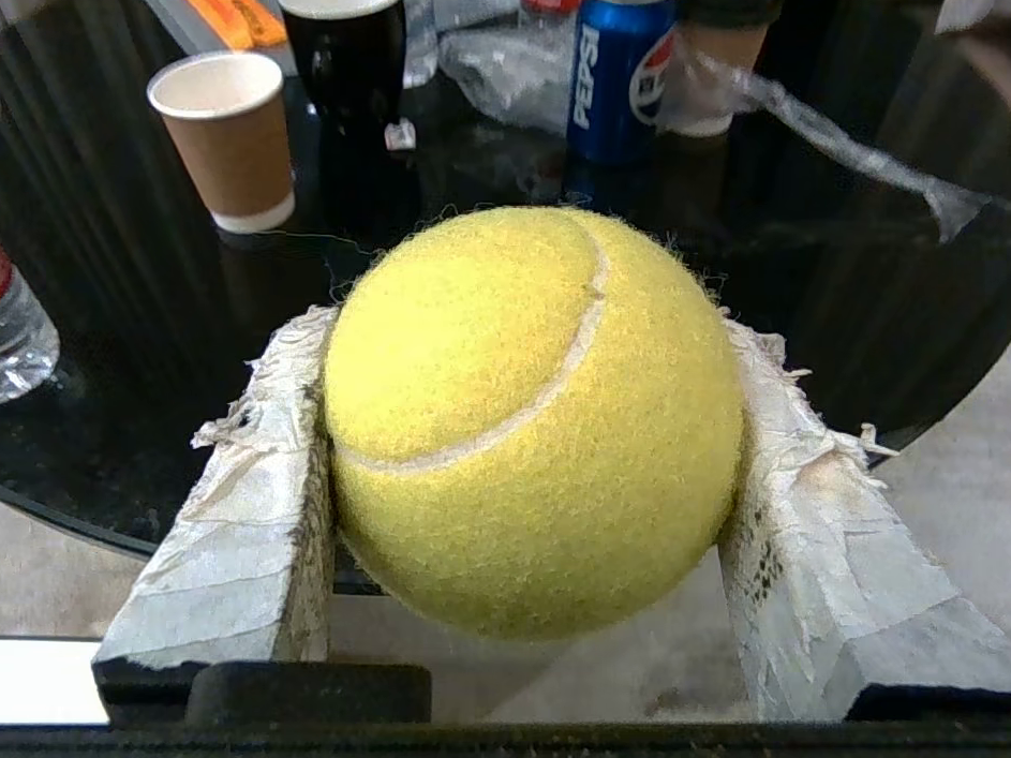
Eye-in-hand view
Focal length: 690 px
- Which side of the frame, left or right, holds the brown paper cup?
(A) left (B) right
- A
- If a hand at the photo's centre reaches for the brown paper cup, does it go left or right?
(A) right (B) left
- B
